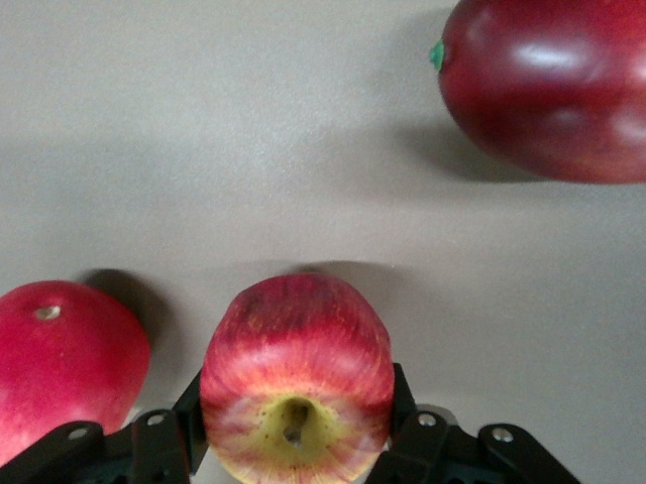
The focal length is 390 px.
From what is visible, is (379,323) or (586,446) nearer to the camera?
(379,323)

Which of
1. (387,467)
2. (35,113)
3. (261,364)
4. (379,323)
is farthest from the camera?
(35,113)

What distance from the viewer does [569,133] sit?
0.104 m

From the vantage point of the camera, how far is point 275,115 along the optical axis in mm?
164

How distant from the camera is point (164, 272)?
0.191 m

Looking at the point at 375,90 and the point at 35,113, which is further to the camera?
the point at 35,113

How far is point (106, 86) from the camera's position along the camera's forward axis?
0.568 ft

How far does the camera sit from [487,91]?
4.34 inches

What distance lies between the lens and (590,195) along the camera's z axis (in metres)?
0.152

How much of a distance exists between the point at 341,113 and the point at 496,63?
67mm

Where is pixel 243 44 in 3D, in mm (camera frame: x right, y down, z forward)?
(-34, -83, 159)

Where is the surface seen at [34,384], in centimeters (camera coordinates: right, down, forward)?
(-10.6, 5.0, 14.1)

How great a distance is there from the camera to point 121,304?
185mm

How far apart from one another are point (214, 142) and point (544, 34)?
5.02 inches

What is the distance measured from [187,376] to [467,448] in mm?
148

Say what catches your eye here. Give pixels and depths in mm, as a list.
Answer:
- apple (297, 377): 116 mm

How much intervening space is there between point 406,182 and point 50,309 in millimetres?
152

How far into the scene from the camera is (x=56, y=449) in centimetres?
9.8
